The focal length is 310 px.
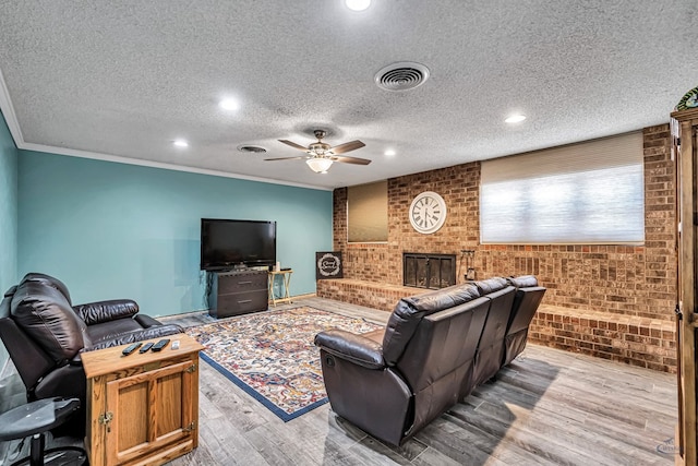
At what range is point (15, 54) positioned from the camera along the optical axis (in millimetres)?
2018

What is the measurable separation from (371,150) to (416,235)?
217 cm

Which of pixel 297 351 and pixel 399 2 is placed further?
pixel 297 351

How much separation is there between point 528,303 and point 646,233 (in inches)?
75.9

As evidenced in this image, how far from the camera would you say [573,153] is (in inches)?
159

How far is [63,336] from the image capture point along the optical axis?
6.34 ft

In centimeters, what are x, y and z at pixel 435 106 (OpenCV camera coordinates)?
(79, -116, 287)

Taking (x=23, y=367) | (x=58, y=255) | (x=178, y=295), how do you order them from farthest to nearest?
(x=178, y=295) → (x=58, y=255) → (x=23, y=367)

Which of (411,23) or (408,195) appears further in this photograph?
(408,195)

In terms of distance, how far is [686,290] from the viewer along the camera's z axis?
1.36 metres

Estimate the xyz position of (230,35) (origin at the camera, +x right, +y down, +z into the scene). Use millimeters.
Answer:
(-697, -1162, 1847)

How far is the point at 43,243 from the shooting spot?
13.4 feet

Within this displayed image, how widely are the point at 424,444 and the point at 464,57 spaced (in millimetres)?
2535

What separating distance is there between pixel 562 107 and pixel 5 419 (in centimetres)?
439

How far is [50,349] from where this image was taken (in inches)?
75.2

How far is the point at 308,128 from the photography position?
3.44 metres

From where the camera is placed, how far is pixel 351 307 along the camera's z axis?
6.06 meters

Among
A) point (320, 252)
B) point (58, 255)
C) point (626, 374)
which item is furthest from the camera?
point (320, 252)

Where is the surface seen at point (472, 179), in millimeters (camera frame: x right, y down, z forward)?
(1992, -860, 5047)

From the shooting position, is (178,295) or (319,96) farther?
(178,295)

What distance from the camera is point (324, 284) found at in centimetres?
693

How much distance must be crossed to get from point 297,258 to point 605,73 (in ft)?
18.7

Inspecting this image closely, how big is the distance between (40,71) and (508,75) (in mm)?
3381
